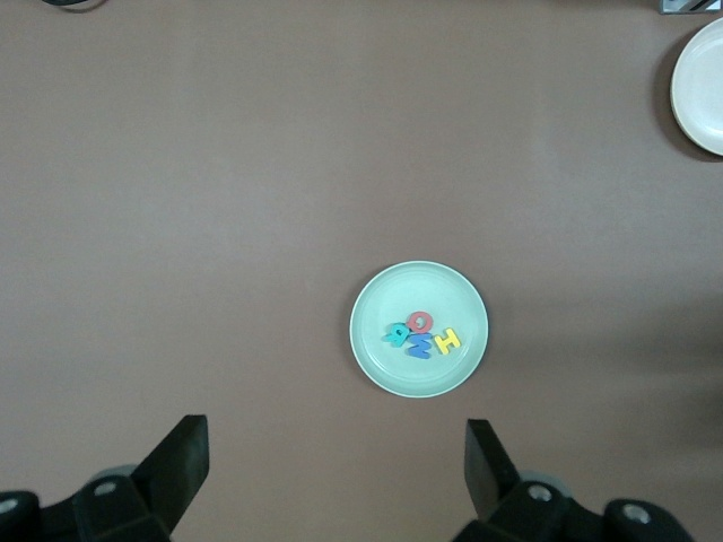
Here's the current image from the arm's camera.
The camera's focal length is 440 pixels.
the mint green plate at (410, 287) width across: 20 cm
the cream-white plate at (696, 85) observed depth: 62 cm
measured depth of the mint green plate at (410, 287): 65 cm
